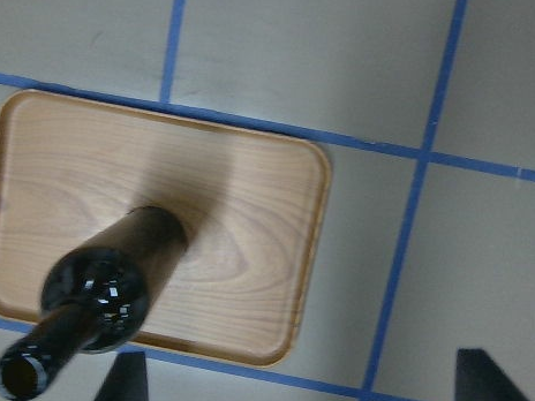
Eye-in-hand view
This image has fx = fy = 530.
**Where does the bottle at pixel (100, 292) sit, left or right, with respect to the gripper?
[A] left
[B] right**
[A]

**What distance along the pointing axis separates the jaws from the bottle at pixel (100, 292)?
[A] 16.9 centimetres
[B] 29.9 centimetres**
[A]

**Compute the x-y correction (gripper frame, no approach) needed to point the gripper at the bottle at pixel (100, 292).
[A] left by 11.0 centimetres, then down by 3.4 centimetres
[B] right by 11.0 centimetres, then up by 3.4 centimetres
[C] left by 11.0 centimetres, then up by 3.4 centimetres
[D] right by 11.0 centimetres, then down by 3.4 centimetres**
[A]

